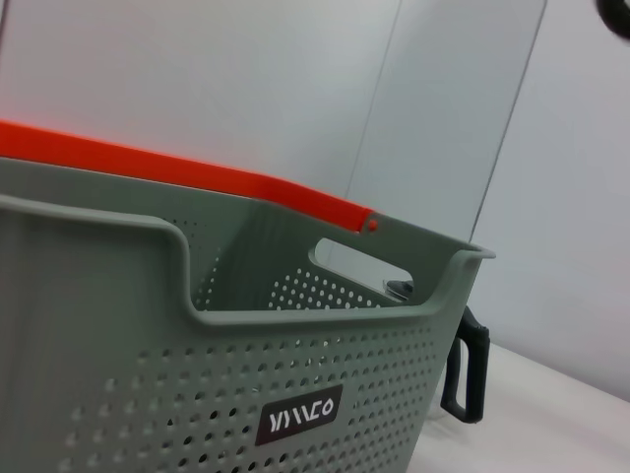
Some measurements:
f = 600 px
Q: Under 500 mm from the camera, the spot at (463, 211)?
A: Nope.
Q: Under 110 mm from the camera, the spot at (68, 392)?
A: Nope.
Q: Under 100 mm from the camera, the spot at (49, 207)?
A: Nope.
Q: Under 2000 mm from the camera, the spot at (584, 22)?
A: Yep.
